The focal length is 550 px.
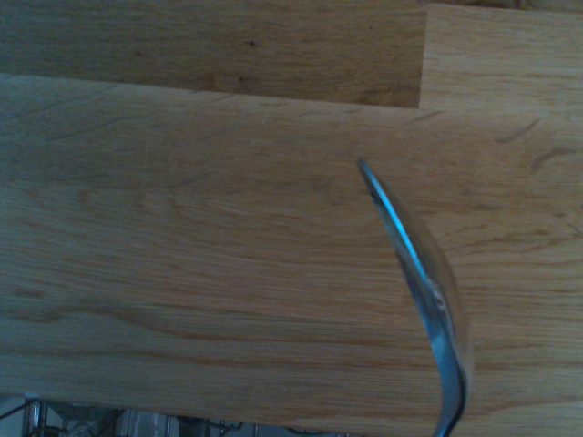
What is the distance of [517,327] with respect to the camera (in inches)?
9.85

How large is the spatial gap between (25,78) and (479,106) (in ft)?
0.714

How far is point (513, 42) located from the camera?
262 mm

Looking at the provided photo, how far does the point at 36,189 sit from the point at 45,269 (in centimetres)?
3.8

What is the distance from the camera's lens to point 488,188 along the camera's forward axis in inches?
10.12

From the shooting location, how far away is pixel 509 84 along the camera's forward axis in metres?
0.260

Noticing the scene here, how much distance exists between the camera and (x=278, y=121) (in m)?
0.264

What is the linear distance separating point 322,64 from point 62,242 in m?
0.150

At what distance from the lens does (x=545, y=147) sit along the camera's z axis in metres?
0.257

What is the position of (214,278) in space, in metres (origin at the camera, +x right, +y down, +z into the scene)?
(-0.036, 0.030, 0.258)

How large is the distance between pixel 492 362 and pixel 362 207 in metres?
0.091

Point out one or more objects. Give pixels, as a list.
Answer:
- spoon (428,282)

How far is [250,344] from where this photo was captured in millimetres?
255

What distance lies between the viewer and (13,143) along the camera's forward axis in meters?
0.268

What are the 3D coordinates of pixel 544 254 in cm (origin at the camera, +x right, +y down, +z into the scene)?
(11.4, 1.9, 25.2)
